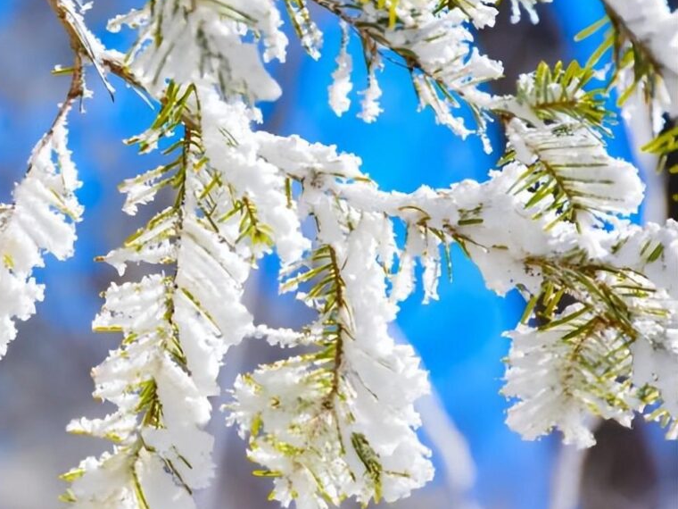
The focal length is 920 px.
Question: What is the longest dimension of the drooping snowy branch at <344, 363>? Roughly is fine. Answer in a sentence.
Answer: In real life, the drooping snowy branch at <344, 363> is about 125 mm long.

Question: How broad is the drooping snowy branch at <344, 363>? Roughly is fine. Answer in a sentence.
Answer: Width-wise, the drooping snowy branch at <344, 363> comes in at 64 mm.

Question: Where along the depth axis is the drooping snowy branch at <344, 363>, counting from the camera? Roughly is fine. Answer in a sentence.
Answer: Looking through the camera, the drooping snowy branch at <344, 363> is about 325 mm away.

